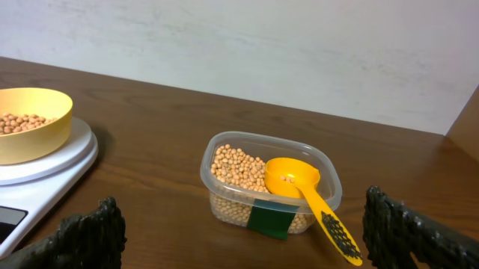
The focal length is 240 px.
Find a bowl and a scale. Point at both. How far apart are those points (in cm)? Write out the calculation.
Bowl: pixel (27, 145), depth: about 25.2 cm
Scale: pixel (37, 180), depth: about 26.9 cm
Offset in the image plane: about 4.0 cm
Depth offset = 26.9 - 25.2 = 1.7 cm
Straight-line distance = sqrt(offset in the image plane^2 + depth offset^2) = sqrt(4.0^2 + 1.7^2) = 4.3 cm
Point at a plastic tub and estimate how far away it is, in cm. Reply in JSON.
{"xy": [233, 200], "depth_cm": 24.3}
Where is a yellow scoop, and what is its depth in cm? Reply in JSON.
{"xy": [292, 172], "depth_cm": 30.8}
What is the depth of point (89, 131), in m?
0.34
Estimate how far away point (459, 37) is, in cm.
51.8
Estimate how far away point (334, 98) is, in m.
0.60
